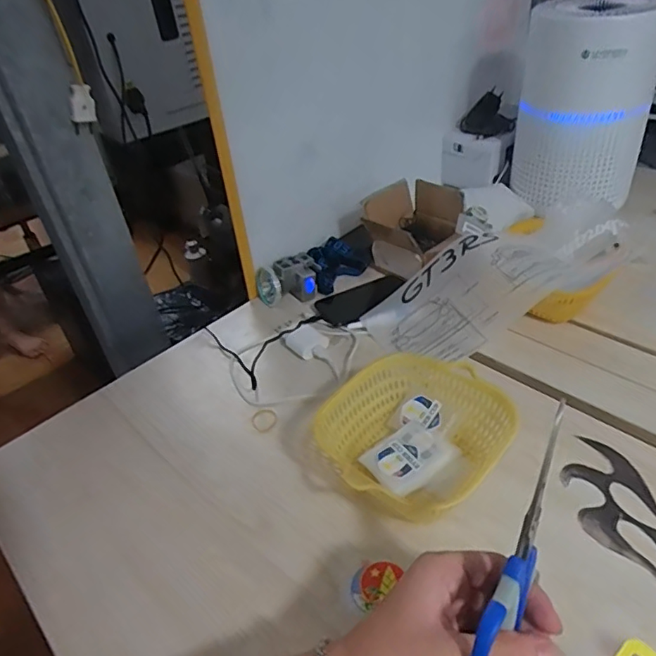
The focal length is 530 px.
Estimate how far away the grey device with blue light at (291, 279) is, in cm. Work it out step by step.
Opposite edges: (255, 279), (316, 279)
True size: about 9.0 cm
Size in the image = 316 - 255 = 61 px
Depth = focal length * true size / size in the image = 530 * 9.0 / 61 = 78.2 cm
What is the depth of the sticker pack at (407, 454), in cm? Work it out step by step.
Opposite edges: (381, 485), (438, 432)
True size: about 7.8 cm
Size in the image = sqrt((438 - 381)^2 + (485 - 432)^2) = 78 px
Depth = focal length * true size / size in the image = 530 * 7.8 / 78 = 53.0 cm
